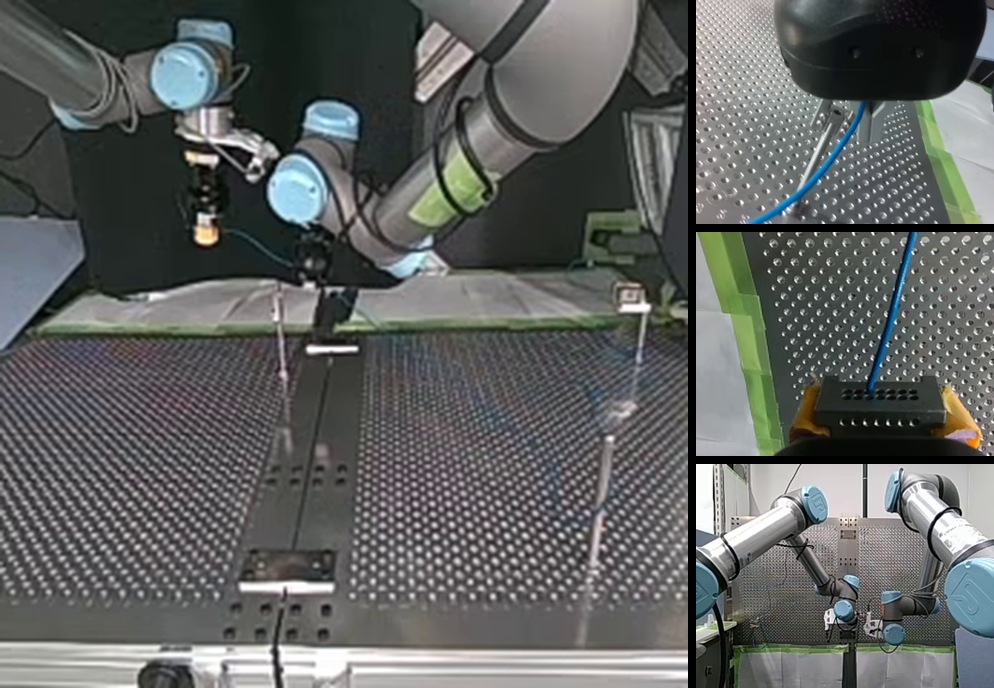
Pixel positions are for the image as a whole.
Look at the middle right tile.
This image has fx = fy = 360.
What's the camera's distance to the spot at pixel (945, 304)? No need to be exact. 38 cm
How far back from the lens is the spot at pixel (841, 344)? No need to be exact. 44 cm
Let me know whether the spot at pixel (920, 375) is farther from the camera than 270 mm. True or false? True
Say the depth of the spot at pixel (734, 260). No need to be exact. 41 cm
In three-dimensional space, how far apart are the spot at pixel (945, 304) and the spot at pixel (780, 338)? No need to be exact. 21 cm
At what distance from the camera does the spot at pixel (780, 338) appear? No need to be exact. 46 cm
